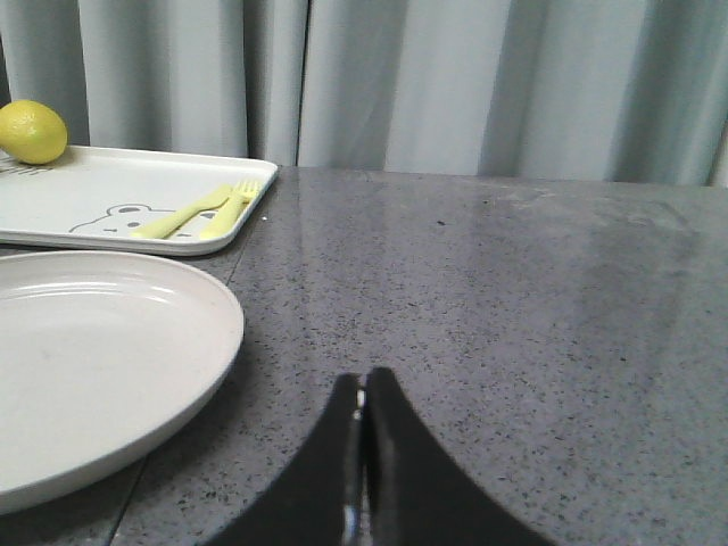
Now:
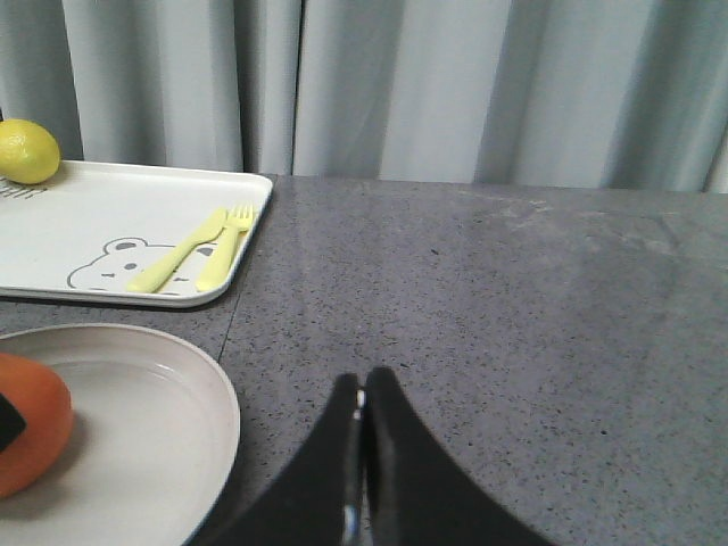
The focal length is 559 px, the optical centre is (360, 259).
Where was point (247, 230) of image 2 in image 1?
[251, 200]
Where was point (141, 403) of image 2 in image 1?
[140, 324]
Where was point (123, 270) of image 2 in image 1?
[125, 227]
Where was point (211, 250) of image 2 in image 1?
[214, 215]
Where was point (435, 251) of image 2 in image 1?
[441, 222]
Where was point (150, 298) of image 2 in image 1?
[153, 243]
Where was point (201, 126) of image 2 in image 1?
[208, 117]
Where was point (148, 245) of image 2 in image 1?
[151, 209]
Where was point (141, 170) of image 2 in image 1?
[148, 154]
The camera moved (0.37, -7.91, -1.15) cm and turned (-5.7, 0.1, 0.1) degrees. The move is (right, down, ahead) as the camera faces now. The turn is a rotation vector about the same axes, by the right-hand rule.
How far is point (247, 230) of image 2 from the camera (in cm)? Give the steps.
Match in image 1: (251, 200)
Lens distortion: small
Without the rotation = (251, 200) rotated by (5.7, -0.1, -0.1) degrees = (248, 143)
Shift in y = 143 - 230 = -87 px
Pixels from centre = 143 - 259 = -116 px
Depth = (focal length * move down - pixels from centre * move ahead) / shift = (559 * (-7.91) - (-116) * (-1.15)) / (-87) = (-4421.69 - 133.4) / (-87) = -4555.09 / (-87) = 52.4 cm
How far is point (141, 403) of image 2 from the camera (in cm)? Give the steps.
Match in image 1: (140, 324)
Lens distortion: small
Without the rotation = (140, 324) rotated by (5.7, -0.1, -0.1) degrees = (140, 269)
Shift in y = 269 - 403 = -134 px
Pixels from centre = 269 - 259 = 10 px
Depth = (focal length * move down - pixels from centre * move ahead) / shift = (559 * (-7.91) - 10 * (-1.15)) / (-134) = (-4421.69 - (-11.5)) / (-134) = -4410.19 / (-134) = 32.9 cm
